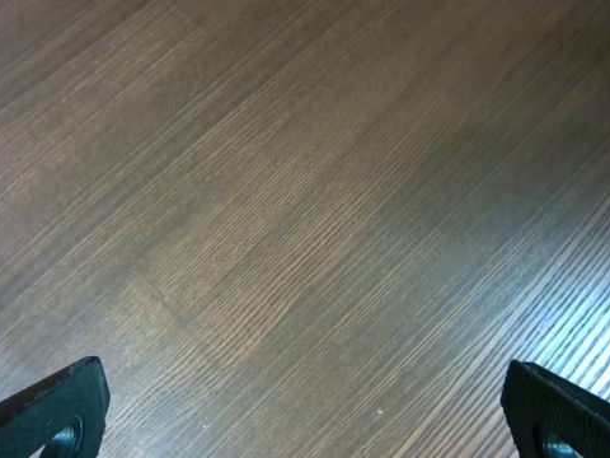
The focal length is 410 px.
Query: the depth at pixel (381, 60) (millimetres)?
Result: 333
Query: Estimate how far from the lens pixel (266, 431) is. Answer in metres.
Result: 0.282
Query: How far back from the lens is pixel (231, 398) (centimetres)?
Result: 28.6
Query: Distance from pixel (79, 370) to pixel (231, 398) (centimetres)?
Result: 22.0
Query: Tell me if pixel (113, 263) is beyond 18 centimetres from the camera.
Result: Yes
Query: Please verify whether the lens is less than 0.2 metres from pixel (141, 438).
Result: No
